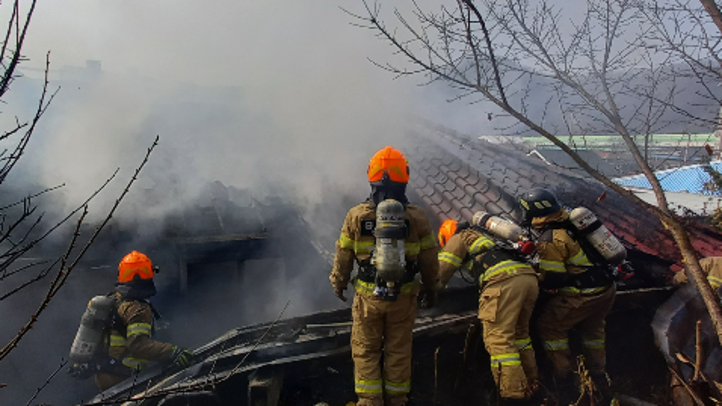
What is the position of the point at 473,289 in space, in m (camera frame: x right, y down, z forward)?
(1.11, 0.86, 5.41)

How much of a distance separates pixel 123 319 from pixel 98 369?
21.7 inches

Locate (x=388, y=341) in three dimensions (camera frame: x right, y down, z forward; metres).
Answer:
(0.20, 1.05, 4.04)

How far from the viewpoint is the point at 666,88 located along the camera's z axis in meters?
5.90

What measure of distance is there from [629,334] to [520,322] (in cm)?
172

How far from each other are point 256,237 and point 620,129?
4.73 metres

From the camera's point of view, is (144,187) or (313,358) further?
(144,187)

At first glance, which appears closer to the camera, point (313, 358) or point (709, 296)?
point (709, 296)

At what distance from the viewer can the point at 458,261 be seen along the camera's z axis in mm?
4413

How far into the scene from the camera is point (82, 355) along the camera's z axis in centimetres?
480

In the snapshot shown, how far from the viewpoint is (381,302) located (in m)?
3.95

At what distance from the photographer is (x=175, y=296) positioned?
23.2 ft

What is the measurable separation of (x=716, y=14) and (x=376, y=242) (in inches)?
94.2

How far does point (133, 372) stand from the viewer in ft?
16.5

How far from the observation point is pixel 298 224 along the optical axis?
26.5 feet

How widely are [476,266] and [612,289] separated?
1.11 m

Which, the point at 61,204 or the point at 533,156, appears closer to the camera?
the point at 61,204

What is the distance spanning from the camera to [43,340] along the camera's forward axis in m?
6.51

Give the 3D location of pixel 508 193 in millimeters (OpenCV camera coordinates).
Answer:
(1885, -120, 6997)

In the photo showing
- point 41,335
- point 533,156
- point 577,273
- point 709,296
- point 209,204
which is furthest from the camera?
point 533,156

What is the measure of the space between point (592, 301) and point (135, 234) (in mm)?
5441

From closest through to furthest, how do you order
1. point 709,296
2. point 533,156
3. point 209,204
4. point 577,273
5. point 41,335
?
point 709,296 → point 577,273 → point 41,335 → point 209,204 → point 533,156

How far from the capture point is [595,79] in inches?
206
